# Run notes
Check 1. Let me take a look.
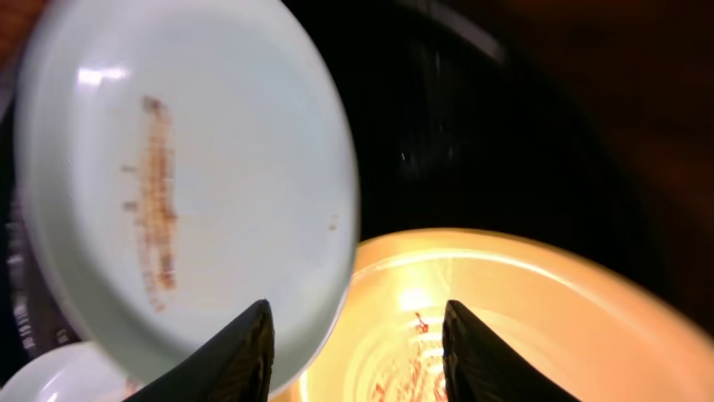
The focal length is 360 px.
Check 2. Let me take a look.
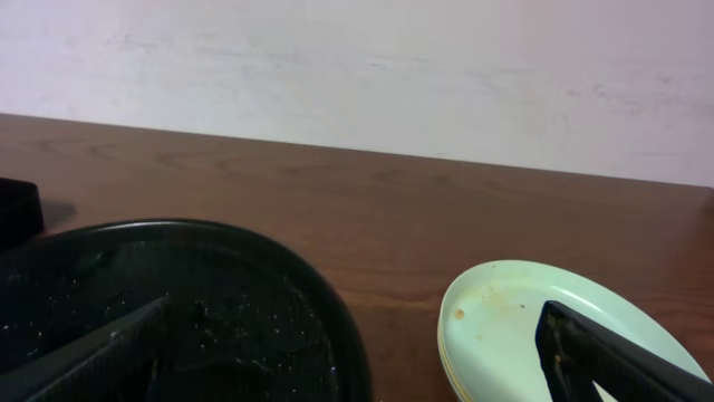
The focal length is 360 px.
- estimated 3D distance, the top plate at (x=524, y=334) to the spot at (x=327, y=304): 0.17 m.
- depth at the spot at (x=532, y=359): 0.28 m.
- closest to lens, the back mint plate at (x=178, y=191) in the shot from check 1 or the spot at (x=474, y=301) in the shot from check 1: The spot at (x=474, y=301) in the shot from check 1.
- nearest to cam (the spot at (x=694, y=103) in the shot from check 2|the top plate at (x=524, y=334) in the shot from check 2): The top plate at (x=524, y=334) in the shot from check 2.
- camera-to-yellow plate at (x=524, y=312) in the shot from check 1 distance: 0.13 m.
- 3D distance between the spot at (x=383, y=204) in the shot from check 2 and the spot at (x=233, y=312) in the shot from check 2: 0.24 m.
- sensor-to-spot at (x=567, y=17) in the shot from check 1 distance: 0.13 m.
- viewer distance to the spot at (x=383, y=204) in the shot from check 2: 0.47 m.
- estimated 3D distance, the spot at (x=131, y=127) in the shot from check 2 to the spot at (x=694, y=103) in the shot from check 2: 0.90 m.
